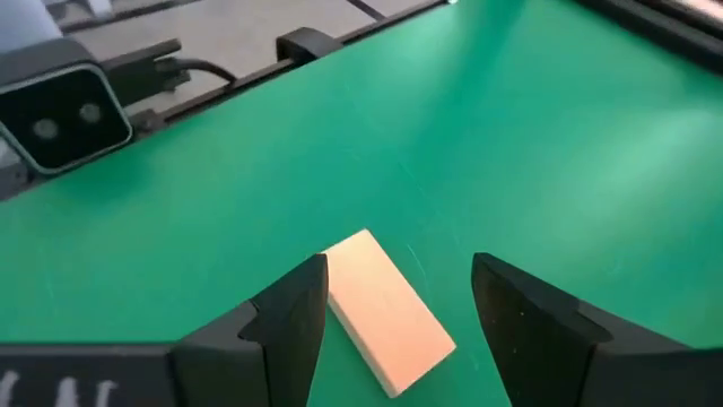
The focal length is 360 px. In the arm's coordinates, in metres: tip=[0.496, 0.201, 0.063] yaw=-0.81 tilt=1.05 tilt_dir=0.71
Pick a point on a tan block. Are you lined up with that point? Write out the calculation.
Tan block: pixel (386, 311)
Going straight down, the gripper lands at: (379, 322)
Error right in the picture ≈ 0.003 m
Error up in the picture ≈ 0.005 m
Picture right, in the arm's axes = (cos(yaw), sin(yaw)) = (cos(-0.81), sin(-0.81)) = (0.689, -0.724)
Picture up, in the arm's axes = (-sin(yaw), cos(yaw)) = (0.724, 0.689)
Move = error right * picture right + error up * picture up = 0.003 * (0.689, -0.724) + 0.005 * (0.724, 0.689) = (0.006, 0.001) m
Target = tip + move = (0.496, 0.201) + (0.006, 0.001) = (0.502, 0.202) m
Distance to move = sqrt(0.006^2 + 0.001^2) = 0.006 m
Lined up (within 0.02 m)? 0.006 < 0.02, so yes
